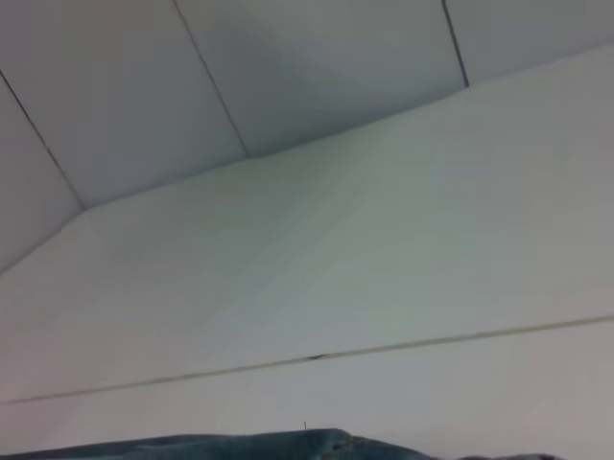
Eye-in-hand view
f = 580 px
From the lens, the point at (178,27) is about 78.1 cm away.
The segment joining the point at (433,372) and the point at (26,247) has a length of 78.4 cm.
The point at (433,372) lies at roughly 33.9 cm from the camera.
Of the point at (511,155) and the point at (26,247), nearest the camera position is the point at (511,155).
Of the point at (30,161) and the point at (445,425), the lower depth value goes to the point at (445,425).
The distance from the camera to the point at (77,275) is 75.3 cm.
